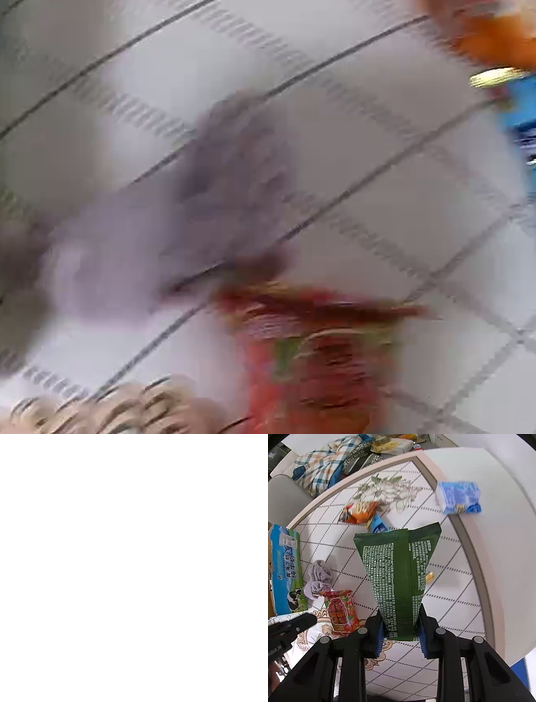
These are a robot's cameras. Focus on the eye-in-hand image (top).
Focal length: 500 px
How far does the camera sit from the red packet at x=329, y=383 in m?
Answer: 0.175 m.
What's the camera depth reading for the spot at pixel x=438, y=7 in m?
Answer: 0.233 m.
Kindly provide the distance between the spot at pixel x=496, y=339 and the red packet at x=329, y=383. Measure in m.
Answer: 0.097 m.
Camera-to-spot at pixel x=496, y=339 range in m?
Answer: 0.216 m.
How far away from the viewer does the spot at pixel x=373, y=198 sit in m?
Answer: 0.212 m.
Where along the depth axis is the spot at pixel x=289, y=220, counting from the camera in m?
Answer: 0.203 m.
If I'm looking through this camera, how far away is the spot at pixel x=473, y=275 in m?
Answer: 0.218 m.
